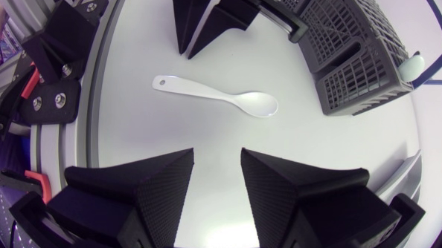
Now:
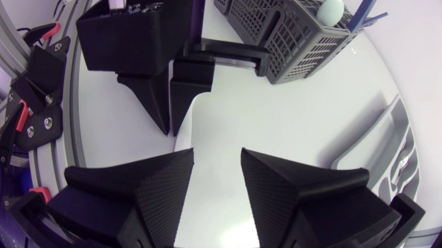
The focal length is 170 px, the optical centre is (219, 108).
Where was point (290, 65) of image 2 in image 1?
[353, 104]
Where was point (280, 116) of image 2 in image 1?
[323, 150]
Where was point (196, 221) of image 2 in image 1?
[212, 242]
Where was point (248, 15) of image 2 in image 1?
[319, 33]
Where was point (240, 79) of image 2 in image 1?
[296, 100]
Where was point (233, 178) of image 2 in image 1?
hidden
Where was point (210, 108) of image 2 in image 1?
[260, 126]
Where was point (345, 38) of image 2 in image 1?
[406, 93]
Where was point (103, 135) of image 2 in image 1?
[126, 124]
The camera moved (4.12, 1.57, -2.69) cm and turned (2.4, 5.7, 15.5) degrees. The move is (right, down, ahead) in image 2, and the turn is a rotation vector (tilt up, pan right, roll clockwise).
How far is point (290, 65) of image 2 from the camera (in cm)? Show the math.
In image 1: (353, 104)
Lens distortion: too large to triangulate
Depth by eye ≈ 18.6 cm
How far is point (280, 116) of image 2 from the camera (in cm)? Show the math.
In image 1: (323, 150)
Lens distortion: too large to triangulate
Depth by eye ≈ 21.6 cm
